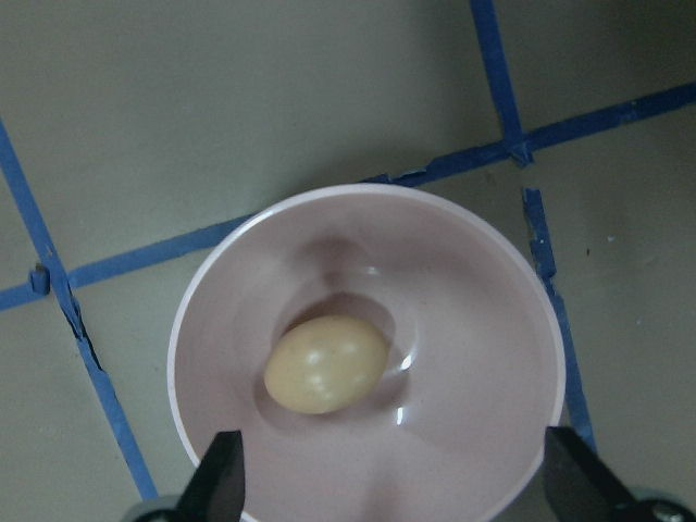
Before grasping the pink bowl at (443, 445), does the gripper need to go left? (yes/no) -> No.
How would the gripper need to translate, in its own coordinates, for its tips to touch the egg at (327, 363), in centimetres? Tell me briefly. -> 2.3 cm to the left, 0.6 cm up and 6.4 cm forward in the gripper frame.
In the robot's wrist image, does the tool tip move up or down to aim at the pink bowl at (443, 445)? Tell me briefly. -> Should be down.
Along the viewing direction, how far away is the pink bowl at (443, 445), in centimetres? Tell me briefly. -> About 22.8 cm.
